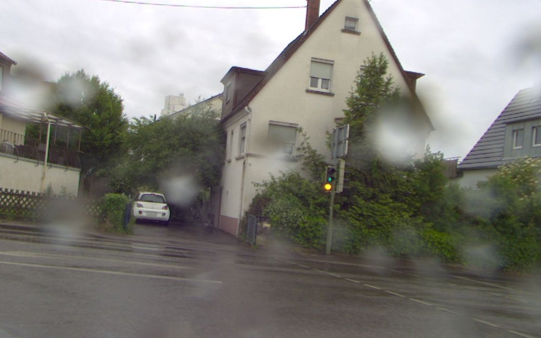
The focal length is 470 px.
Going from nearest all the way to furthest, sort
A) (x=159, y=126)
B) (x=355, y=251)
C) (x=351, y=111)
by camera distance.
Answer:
1. (x=355, y=251)
2. (x=351, y=111)
3. (x=159, y=126)

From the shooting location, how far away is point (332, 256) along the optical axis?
17.0 meters

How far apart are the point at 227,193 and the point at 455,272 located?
10734 mm

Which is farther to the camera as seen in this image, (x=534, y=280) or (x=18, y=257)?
(x=534, y=280)

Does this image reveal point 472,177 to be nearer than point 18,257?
No

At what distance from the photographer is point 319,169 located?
19.7m

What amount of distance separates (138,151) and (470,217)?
16267 mm

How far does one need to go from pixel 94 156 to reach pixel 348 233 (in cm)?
1962

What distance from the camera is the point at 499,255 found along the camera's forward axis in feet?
62.6

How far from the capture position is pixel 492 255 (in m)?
19.0

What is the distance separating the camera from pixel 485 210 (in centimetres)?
1905

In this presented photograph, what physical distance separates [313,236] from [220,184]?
9008 millimetres

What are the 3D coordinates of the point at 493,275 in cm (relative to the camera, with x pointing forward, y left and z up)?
(1917, -859, -401)

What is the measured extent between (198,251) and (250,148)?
278 inches

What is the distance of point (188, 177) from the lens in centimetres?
2274

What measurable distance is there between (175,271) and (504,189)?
14.5m

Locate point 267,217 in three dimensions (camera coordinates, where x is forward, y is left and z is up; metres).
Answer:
(16.59, 0.12, -1.64)

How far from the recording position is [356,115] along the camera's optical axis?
64.3 ft

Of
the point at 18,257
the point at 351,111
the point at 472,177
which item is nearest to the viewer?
the point at 18,257

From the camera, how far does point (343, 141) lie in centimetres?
1685

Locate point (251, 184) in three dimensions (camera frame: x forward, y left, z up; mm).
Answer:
(19601, 807, -603)

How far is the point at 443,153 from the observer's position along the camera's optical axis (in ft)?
134

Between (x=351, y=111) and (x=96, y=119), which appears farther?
(x=96, y=119)
